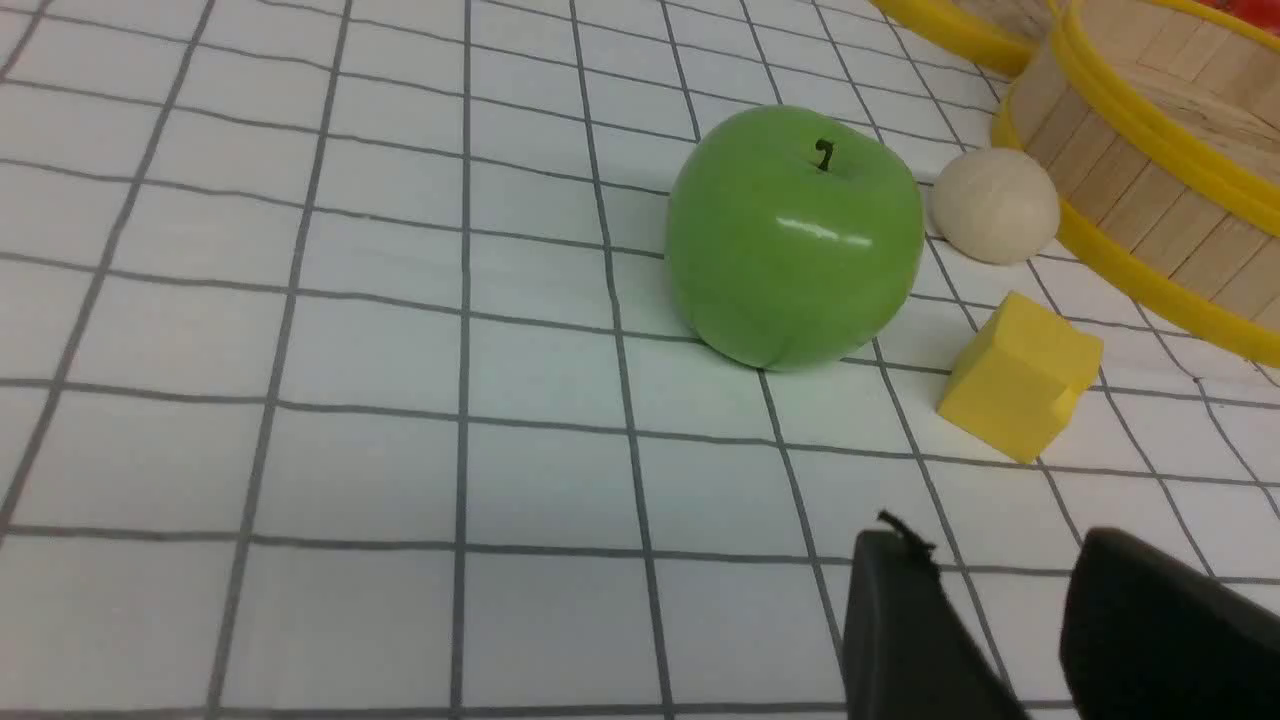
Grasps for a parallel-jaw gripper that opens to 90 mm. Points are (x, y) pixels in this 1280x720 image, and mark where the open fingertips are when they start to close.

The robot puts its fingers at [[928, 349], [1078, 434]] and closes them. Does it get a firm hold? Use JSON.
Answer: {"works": true}

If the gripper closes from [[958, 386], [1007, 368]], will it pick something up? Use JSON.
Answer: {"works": false, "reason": "too_narrow"}

